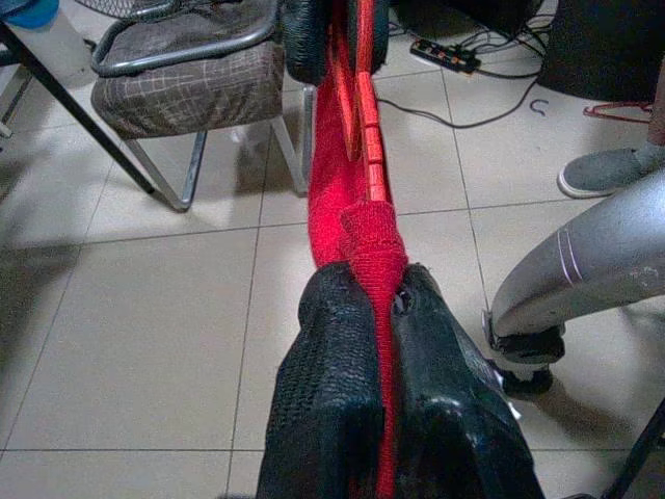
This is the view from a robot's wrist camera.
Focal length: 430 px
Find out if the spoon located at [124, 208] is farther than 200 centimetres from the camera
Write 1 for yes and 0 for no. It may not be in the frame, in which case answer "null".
null

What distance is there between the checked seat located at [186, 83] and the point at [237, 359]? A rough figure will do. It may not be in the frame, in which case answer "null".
61 centimetres

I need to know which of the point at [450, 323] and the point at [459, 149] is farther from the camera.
the point at [459, 149]

